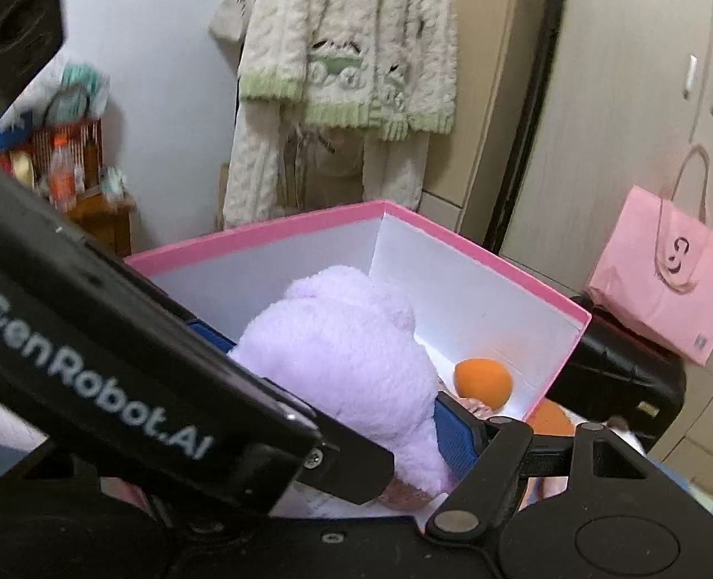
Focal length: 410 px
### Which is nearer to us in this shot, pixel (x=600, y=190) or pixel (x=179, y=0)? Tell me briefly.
Pixel (x=600, y=190) is closer to the camera.

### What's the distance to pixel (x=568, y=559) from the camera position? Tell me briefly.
Maybe 45 millimetres.

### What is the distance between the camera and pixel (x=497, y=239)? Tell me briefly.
991 millimetres from the camera.

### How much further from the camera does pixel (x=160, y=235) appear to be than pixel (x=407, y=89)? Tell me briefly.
Around 449 millimetres deeper.

